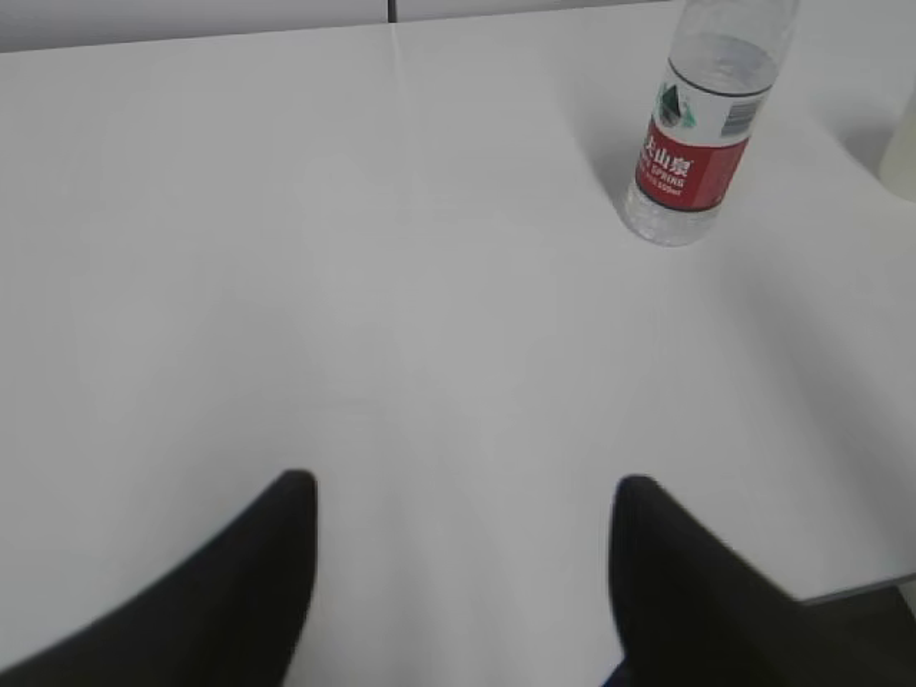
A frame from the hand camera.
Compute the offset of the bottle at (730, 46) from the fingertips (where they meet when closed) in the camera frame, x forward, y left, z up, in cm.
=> (25.7, -14.3, 17.7)
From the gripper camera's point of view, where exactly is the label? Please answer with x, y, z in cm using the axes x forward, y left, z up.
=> (40.5, -14.0, 11.0)
